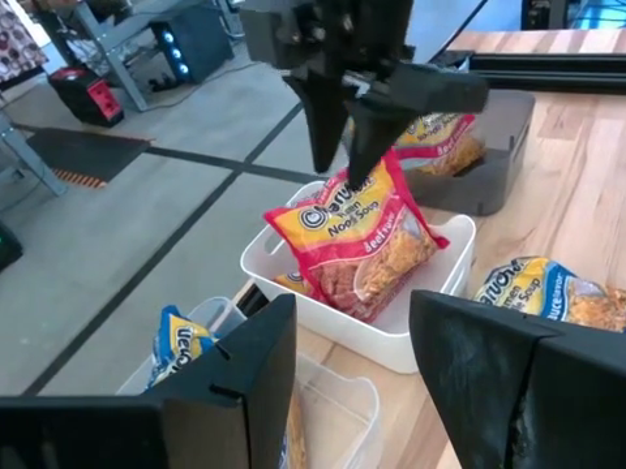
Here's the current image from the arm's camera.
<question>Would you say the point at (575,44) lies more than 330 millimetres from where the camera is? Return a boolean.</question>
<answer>true</answer>
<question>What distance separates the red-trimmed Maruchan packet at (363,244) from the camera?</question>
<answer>~379 millimetres</answer>
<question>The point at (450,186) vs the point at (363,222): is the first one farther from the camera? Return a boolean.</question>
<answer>true</answer>
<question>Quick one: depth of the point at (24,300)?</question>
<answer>~1836 millimetres</answer>
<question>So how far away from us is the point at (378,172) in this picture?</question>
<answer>~412 millimetres</answer>
